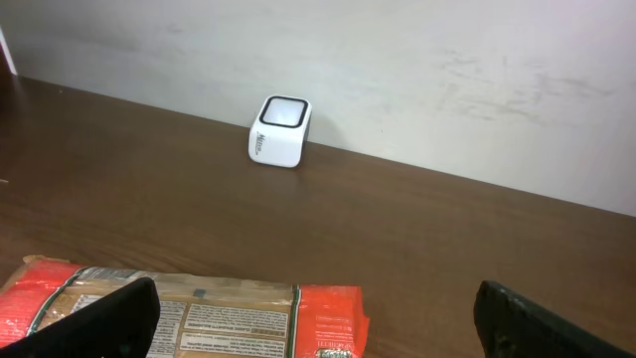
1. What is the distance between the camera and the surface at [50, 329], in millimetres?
I'd say 63 mm.
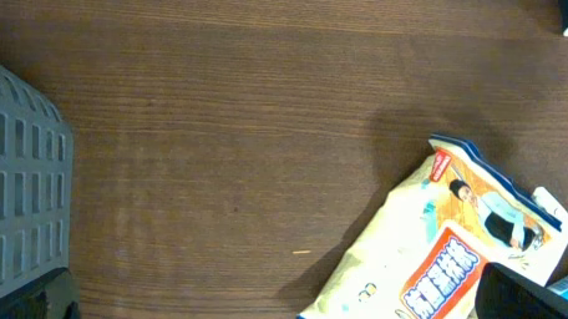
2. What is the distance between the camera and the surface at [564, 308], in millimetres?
I'd say 71 mm.
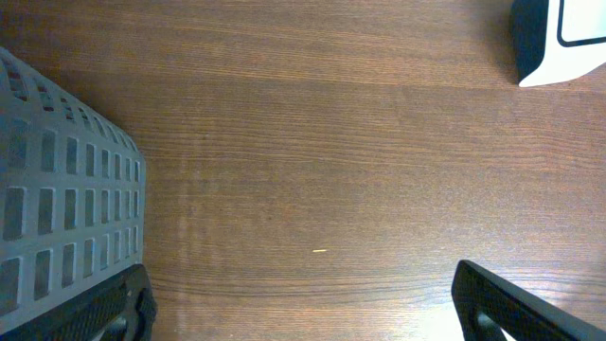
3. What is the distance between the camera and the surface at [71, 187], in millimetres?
I'd say 200 mm.
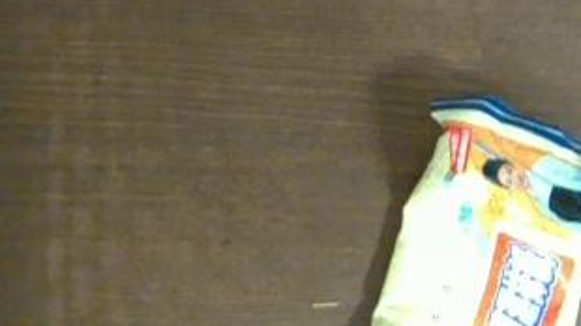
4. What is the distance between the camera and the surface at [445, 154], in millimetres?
I'd say 352 mm.
